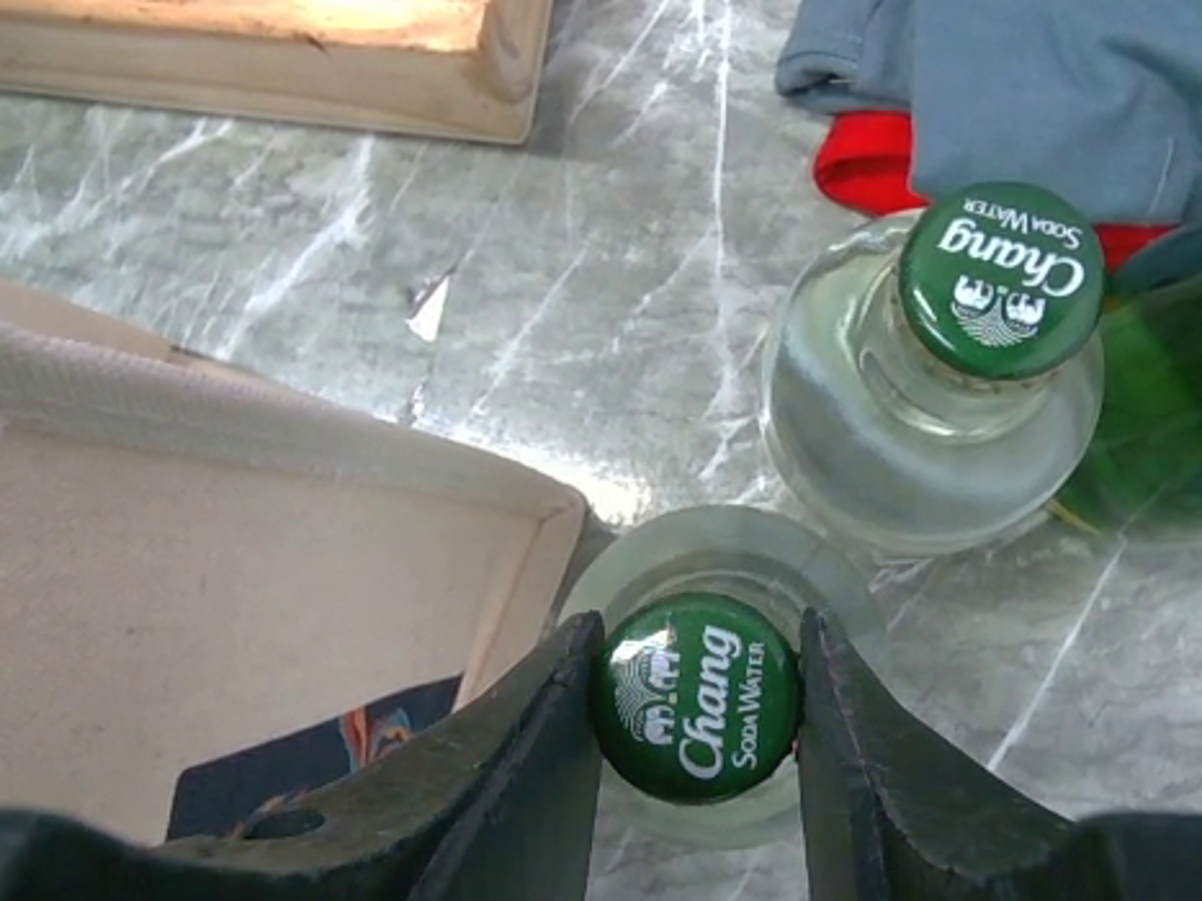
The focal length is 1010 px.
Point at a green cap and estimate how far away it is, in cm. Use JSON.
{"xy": [999, 263], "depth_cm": 12.7}
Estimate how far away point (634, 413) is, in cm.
30.1
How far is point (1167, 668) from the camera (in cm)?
28.9
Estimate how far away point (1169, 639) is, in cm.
29.0
